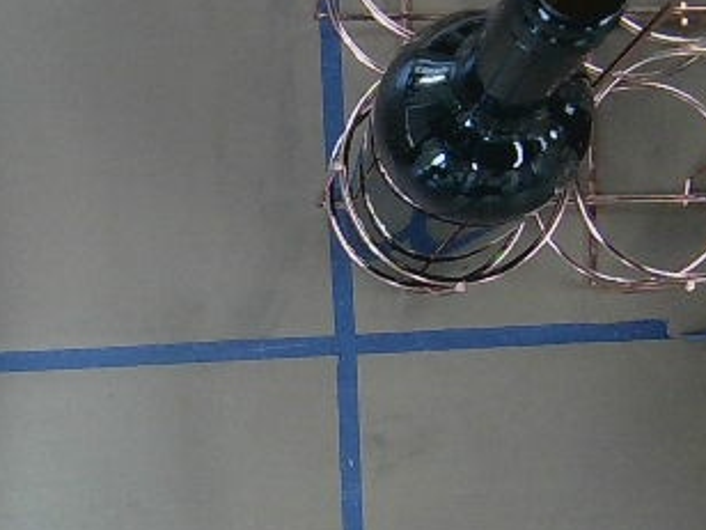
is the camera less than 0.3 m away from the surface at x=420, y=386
no
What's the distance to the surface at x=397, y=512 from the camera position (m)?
0.512 m
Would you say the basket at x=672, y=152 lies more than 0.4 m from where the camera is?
yes
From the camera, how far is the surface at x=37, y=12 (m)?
0.507 m
